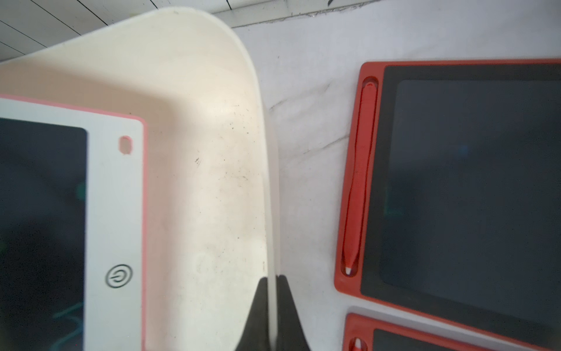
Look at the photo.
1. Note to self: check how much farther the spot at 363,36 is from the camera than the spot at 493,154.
3.2 centimetres
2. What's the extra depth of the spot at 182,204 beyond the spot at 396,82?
2.3 centimetres
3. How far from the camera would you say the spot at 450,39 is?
12.6 centimetres
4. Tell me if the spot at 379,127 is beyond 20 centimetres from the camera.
no
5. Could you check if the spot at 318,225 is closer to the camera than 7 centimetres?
no
